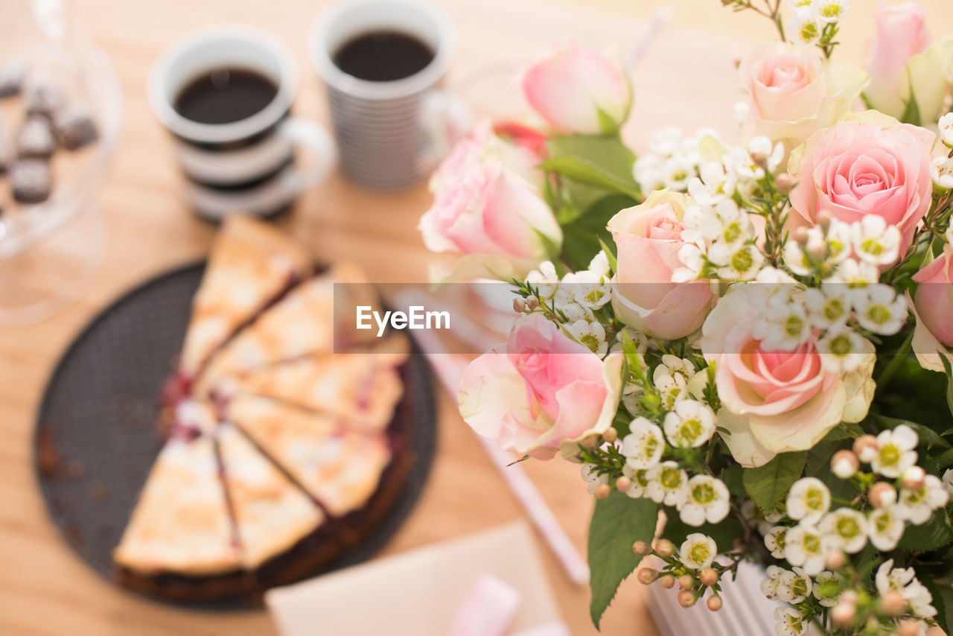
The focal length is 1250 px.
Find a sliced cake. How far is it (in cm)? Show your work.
Position in the image: (298, 326)
Opposite edges: (196, 385), (371, 286)
Apparent size = sqrt((371 - 196)**2 + (385 - 286)**2) = 201 px
Physical size ~ 12.8 cm
Depth = focal length * physical size / apparent size = 1250 * 12.8 / 201 = 79.6 cm
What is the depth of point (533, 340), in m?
0.450
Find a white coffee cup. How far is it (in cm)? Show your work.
Position in the image: (246, 141)
Opposite edges: (194, 33), (278, 210)
Apparent size = sqrt((278 - 194)**2 + (210 - 33)**2) = 196 px
Physical size ~ 12.0 cm
Depth = focal length * physical size / apparent size = 1250 * 12.0 / 196 = 76.5 cm
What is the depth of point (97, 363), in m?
0.774
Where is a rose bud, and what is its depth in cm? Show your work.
Position in the image: (657, 269)
Opposite edges: (645, 199), (666, 339)
Apparent size = sqrt((666 - 645)**2 + (339 - 199)**2) = 142 px
Physical size ~ 5.1 cm
Depth = focal length * physical size / apparent size = 1250 * 5.1 / 142 = 44.9 cm
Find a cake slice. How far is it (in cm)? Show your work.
Position in the image: (332, 386)
Opposite edges: (223, 383), (402, 390)
Apparent size = sqrt((402 - 223)**2 + (390 - 383)**2) = 179 px
Physical size ~ 11.0 cm
Depth = focal length * physical size / apparent size = 1250 * 11.0 / 179 = 76.8 cm
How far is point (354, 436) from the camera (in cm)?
75.4
